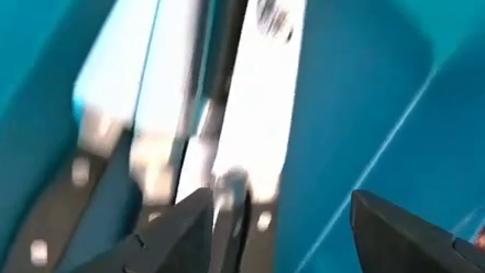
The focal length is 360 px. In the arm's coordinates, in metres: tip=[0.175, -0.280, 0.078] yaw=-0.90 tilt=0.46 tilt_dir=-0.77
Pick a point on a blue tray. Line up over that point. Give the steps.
Blue tray: at (410, 75)
Going straight down, the gripper lands at: (226, 164)
Error right in the image ~ 0.117 m
Error up in the image ~ 0.030 m
Image right, in the arm's axes = (cos(yaw), sin(yaw)) = (cos(-0.90), sin(-0.90)) = (0.622, -0.783)
Image up, in the arm's axes = (-sin(yaw), cos(yaw)) = (0.783, 0.622)
Move = error right * image right + error up * image up = 0.117 * (0.622, -0.783) + 0.030 * (0.783, 0.622) = (0.096, -0.073) m
Goal = tip + move = (0.175, -0.280) + (0.096, -0.073) = (0.271, -0.353) m
Length of the move = sqrt(0.096**2 + (-0.073)**2) = 0.121 m
Already lined up (within 0.02 m)? 0.121 >= 0.02, so no
